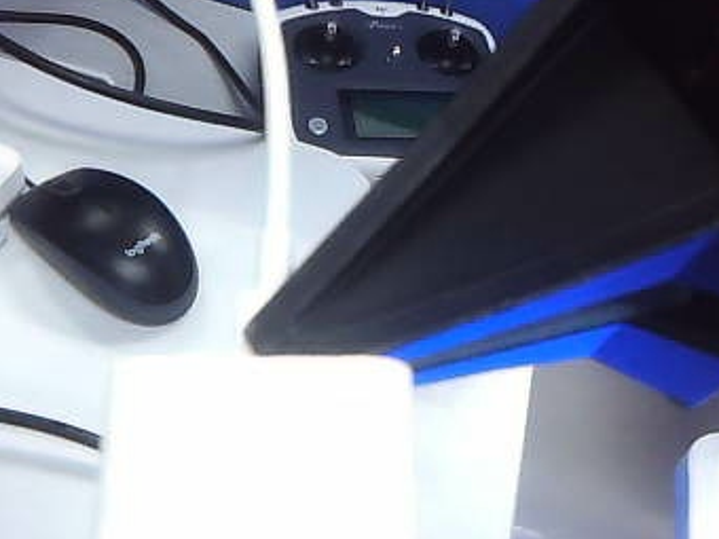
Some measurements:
Where is the black mouse located with respect to the camera? Answer as x, y, z in meters, with axes x right, y down, z forward.
(-0.129, -0.025, 0.476)
